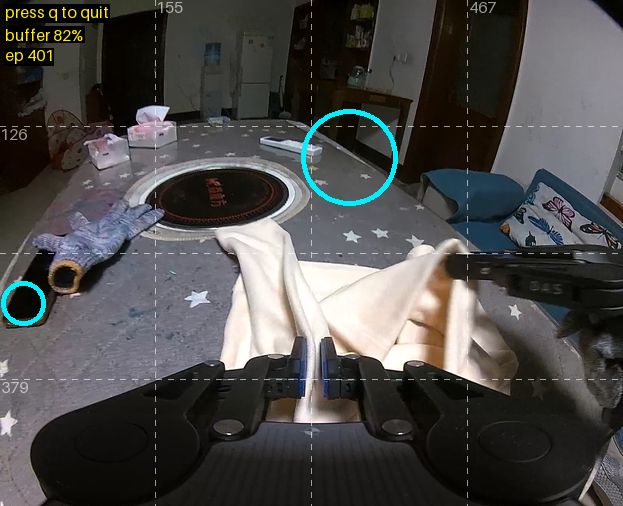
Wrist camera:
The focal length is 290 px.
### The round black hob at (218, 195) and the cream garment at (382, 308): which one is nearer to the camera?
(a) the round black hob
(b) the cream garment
b

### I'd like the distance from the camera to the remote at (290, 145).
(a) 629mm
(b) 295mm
a

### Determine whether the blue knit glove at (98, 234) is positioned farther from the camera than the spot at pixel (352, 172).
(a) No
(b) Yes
a

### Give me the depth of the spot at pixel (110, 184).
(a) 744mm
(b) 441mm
b

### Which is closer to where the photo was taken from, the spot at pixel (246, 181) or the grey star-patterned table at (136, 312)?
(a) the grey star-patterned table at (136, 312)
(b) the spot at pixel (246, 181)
a

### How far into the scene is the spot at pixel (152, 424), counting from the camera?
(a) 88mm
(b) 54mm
b

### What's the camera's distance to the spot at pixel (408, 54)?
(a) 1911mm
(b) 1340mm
a

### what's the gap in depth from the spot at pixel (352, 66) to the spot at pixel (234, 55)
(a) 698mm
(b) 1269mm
a

